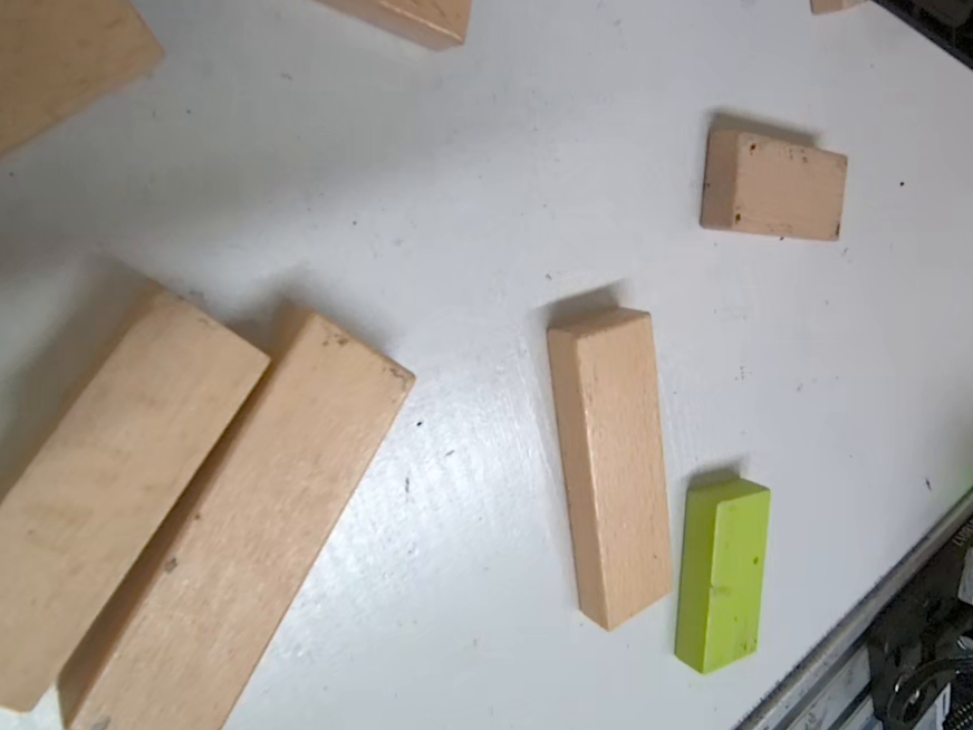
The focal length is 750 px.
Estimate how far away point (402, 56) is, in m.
0.17
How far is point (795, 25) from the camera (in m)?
0.26
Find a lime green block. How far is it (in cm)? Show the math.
Pixel: (725, 509)
Endpoints: (716, 669), (730, 480)
Span in pixels = √((730 − 716)² + (669 − 480)²) = 190 px
Real span ≈ 6.3 cm
Distance from the camera = focal length × real span / span in pixels = 750 × 6.3 / 190 = 24.9 cm
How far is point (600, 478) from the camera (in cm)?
21.6
